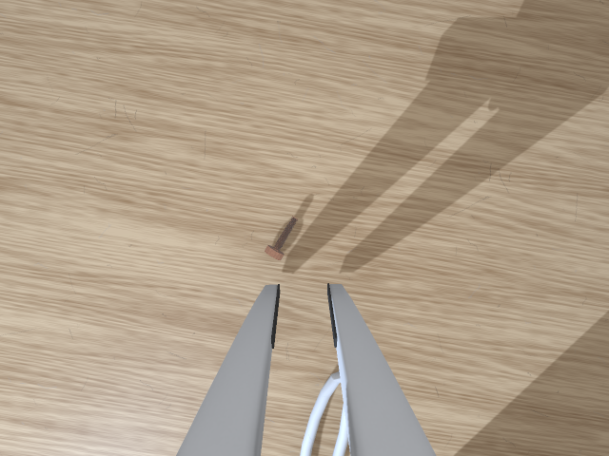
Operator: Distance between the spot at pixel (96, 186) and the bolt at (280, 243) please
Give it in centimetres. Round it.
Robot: The direct distance between the spot at pixel (96, 186) and the bolt at (280, 243) works out to 10 cm.
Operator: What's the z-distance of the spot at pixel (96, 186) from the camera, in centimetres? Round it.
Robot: The spot at pixel (96, 186) sits 13 cm from the camera.
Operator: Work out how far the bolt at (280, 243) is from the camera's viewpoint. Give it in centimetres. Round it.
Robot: From the viewpoint of this photo, the bolt at (280, 243) is 13 cm away.
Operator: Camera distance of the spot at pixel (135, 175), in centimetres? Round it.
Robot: Along the camera's viewing axis, the spot at pixel (135, 175) is 13 cm out.
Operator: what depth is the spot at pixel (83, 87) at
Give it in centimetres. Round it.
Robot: The spot at pixel (83, 87) appears at a camera distance of 13 cm.
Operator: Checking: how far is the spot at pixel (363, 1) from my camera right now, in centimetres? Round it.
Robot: The camera's distance to the spot at pixel (363, 1) comes out to 13 cm.
